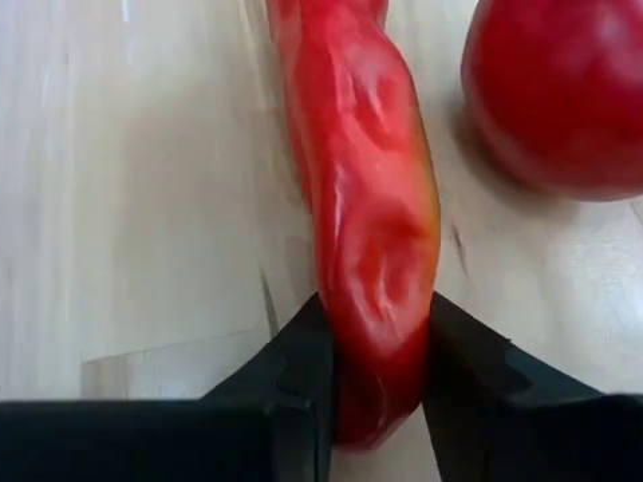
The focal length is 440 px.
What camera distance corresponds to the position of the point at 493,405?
64 mm

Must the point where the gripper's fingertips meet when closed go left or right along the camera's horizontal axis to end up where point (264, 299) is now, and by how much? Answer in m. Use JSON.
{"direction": "left", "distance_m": 0.030}

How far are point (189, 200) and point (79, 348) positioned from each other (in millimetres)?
45

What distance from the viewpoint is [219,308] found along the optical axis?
11.0cm

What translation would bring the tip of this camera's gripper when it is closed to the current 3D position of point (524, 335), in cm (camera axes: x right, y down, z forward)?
(4.0, 0.8, 0.8)

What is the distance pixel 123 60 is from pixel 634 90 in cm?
13.4

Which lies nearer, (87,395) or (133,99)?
(87,395)

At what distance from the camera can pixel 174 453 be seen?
37mm

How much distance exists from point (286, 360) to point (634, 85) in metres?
0.085

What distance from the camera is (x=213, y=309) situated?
0.110 meters

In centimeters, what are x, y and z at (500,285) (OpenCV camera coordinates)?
(5.0, 1.3, 12.1)

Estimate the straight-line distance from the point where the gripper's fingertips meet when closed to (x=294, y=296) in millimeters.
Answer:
23

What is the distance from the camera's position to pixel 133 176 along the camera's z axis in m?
0.121

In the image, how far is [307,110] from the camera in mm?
98

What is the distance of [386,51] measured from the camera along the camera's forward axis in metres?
0.102

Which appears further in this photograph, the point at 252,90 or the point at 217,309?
the point at 252,90

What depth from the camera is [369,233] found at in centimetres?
8.8

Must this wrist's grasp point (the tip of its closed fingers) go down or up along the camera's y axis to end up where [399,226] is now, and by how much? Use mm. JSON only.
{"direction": "up", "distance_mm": 21}

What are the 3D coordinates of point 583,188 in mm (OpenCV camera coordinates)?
(64, -13, 103)

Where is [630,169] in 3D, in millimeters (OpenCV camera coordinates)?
(68, -16, 93)

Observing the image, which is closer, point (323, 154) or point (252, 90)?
point (323, 154)

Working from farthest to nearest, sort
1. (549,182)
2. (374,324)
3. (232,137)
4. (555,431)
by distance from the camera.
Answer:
(232,137)
(549,182)
(374,324)
(555,431)

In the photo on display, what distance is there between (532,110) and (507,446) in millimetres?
72

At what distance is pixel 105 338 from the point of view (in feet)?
0.345

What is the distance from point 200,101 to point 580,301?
0.414 ft

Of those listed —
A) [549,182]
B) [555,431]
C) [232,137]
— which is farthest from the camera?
[232,137]

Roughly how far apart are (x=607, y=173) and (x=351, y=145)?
2.33 inches
